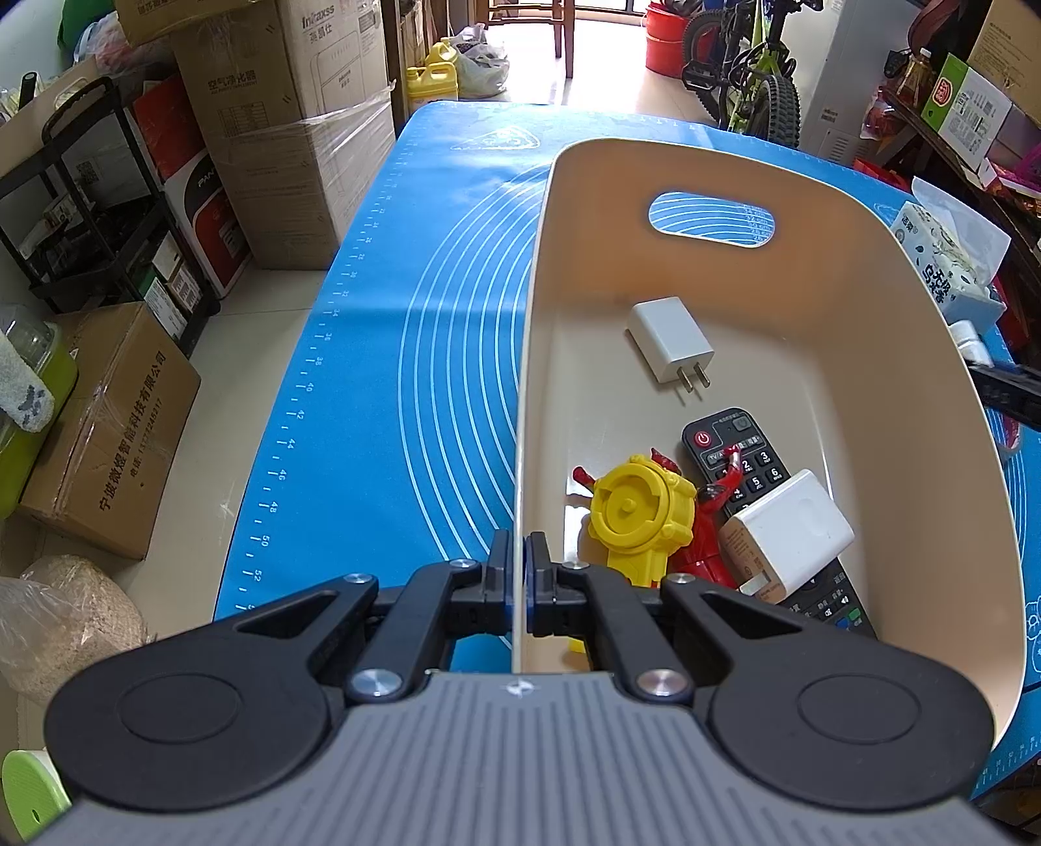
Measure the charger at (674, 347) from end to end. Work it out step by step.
True span ≈ 5.2 cm
Edges: (648, 301), (691, 376)
Span in pixels = √((691 - 648)² + (376 - 301)²) = 86 px
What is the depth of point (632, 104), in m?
1.452
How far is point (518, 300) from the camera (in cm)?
31.7
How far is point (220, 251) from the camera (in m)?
0.862
